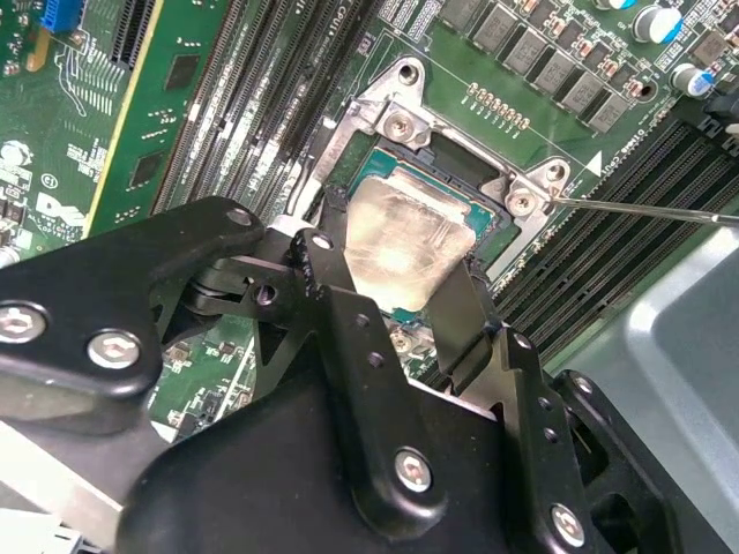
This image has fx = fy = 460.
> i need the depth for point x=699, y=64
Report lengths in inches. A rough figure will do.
~5 in.
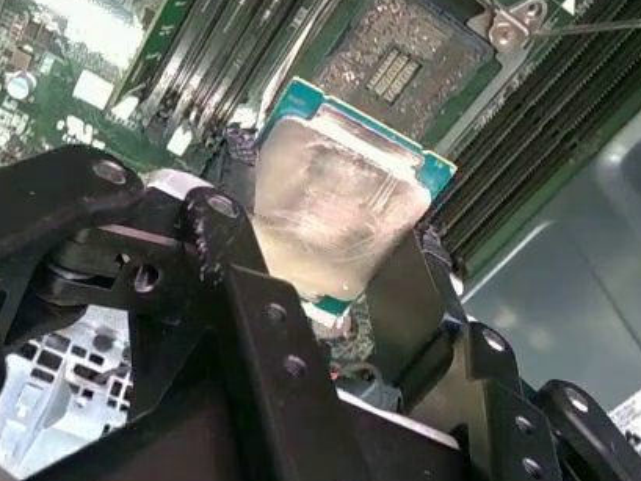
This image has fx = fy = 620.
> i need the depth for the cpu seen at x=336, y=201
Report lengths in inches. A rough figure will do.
~6 in.
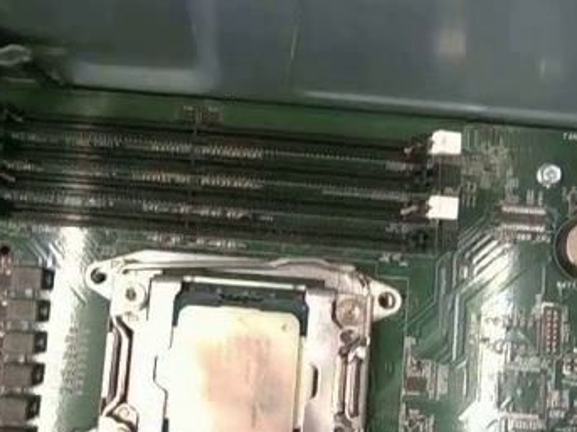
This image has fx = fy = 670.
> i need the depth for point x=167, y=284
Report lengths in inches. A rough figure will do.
~8 in.
